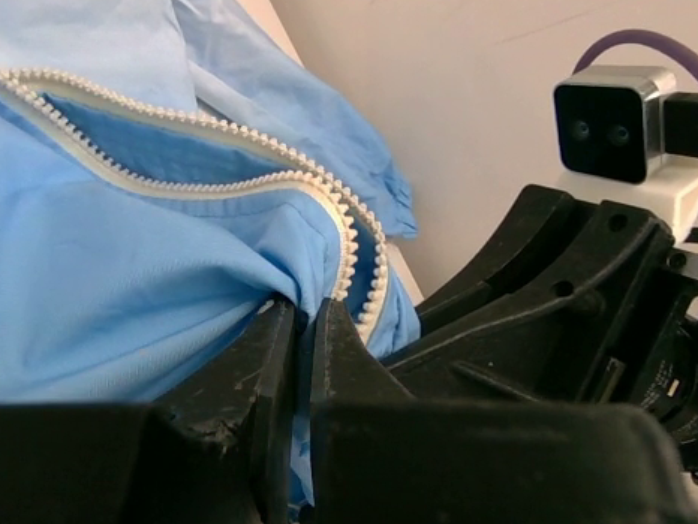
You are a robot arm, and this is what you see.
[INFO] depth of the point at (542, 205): 0.24 metres
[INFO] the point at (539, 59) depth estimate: 0.63 metres
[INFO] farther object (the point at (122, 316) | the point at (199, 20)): the point at (199, 20)
